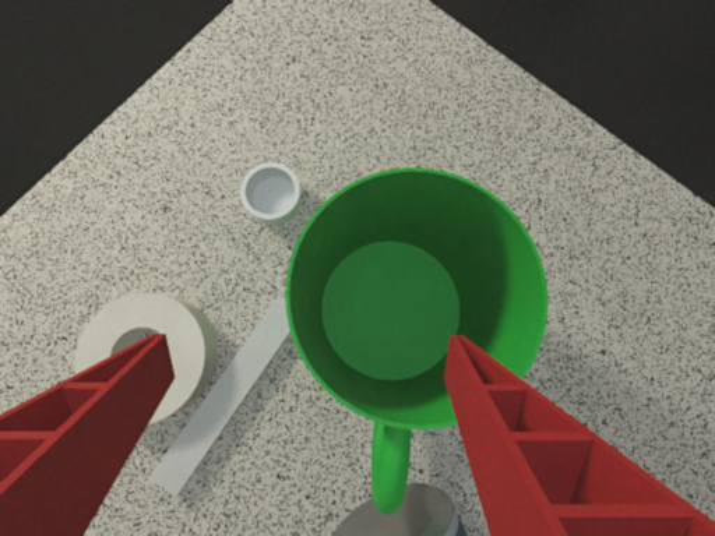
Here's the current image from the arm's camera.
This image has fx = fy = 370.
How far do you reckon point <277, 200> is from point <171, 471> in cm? 16.2 centimeters.
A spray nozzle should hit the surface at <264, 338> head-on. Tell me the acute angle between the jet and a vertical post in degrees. 0 degrees.
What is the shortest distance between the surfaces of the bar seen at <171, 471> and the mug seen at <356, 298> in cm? 0.9 centimeters.
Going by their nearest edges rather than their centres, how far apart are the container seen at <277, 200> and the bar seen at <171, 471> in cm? 4.3 centimeters.
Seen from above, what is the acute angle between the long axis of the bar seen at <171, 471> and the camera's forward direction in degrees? 34 degrees.
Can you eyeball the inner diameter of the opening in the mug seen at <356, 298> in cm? 8.4 centimeters.
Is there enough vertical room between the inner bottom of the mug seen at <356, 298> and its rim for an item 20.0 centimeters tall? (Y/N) N.
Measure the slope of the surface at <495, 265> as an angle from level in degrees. 90 degrees.
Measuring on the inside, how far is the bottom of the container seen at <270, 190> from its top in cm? 1.2 centimeters.
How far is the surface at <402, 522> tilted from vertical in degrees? 0 degrees.
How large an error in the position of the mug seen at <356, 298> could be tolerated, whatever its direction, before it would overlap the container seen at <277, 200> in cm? 3.8 centimeters.
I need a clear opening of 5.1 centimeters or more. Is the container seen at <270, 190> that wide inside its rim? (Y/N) N.
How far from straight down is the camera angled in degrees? 10 degrees.
